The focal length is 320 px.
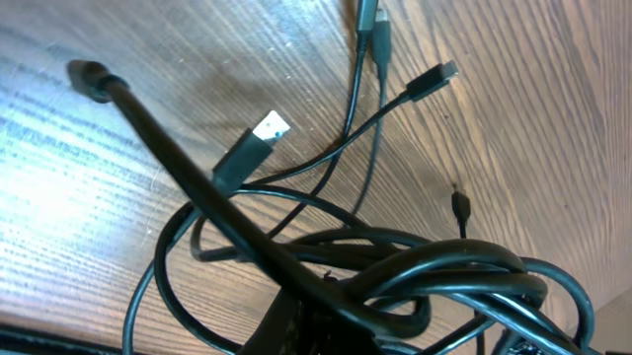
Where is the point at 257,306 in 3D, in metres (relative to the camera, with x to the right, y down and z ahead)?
(-0.059, 0.126, 0.314)

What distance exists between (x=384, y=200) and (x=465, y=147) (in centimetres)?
8.8

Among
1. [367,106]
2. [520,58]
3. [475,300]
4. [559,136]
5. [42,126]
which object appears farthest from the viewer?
[559,136]

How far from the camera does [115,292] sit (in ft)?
0.82

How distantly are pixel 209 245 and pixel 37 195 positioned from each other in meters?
0.11

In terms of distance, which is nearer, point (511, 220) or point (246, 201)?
point (246, 201)

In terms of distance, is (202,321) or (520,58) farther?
(202,321)

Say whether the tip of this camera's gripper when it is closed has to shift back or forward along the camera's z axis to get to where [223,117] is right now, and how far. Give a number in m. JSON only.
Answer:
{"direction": "forward", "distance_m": 0.108}

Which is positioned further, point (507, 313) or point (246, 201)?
point (246, 201)

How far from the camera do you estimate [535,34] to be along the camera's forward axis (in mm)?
247

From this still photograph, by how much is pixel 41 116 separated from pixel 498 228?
0.43 meters

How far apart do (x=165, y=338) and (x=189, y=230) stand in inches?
5.20

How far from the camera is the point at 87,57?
0.534ft

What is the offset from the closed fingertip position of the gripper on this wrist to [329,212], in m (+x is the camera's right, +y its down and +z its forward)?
(0.011, -0.006, 0.166)

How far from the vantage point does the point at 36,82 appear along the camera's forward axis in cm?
16.2

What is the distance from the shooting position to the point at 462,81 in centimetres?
24.9

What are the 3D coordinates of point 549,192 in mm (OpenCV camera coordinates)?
(277, 18, 379)

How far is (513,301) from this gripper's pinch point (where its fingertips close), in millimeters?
62

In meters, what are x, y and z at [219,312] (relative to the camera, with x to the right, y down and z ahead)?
(-0.092, 0.127, 0.301)

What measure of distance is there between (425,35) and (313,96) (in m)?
0.09

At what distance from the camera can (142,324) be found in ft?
0.91

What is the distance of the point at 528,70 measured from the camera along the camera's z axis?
0.27 m

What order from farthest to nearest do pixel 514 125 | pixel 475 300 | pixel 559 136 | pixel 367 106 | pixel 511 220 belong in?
pixel 511 220 → pixel 559 136 → pixel 514 125 → pixel 367 106 → pixel 475 300

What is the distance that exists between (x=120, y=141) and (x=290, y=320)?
0.17 m

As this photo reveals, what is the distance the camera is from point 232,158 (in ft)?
0.72

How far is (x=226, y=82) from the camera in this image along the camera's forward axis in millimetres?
192

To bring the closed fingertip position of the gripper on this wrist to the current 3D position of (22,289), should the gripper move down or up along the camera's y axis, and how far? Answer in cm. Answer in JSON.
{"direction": "down", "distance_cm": 4.4}
